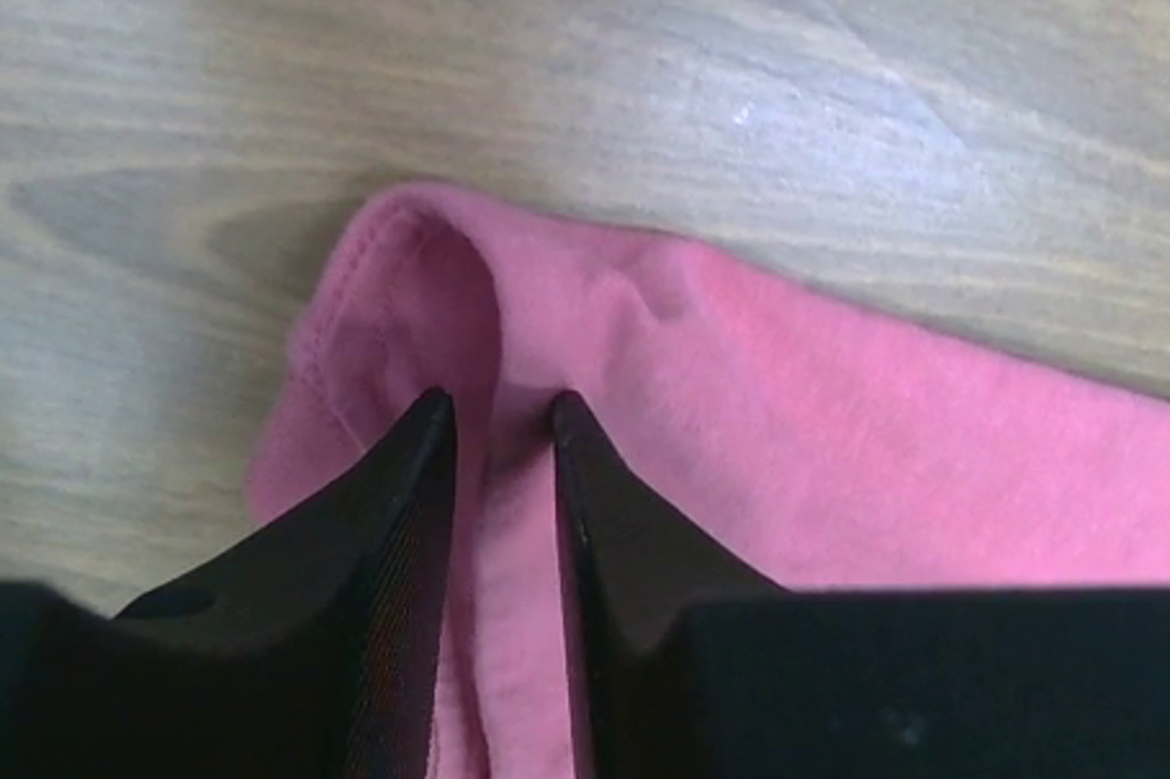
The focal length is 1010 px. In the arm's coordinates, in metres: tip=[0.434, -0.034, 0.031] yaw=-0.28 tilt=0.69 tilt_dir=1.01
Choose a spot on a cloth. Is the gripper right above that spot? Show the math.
Cloth: at (857, 448)
Going straight down, the gripper lands at: (493, 404)
Gap right in the picture ≈ 0.063 m
Gap up in the picture ≈ -0.014 m
Picture right, in the arm's axes = (cos(yaw), sin(yaw)) = (cos(-0.28), sin(-0.28)) = (0.961, -0.276)
Picture up, in the arm's axes = (-sin(yaw), cos(yaw)) = (0.276, 0.961)
Move = gap right · picture right + gap up · picture up = 0.063 · (0.961, -0.276) + (-0.014) · (0.276, 0.961) = (0.057, -0.031) m
Goal = tip + move = (0.434, -0.034) + (0.057, -0.031) = (0.491, -0.065) m
Distance to move = √(0.057² + (-0.031)²) = 0.065 m
Lined up (within 0.02 m)? 0.065 ≥ 0.02, so no
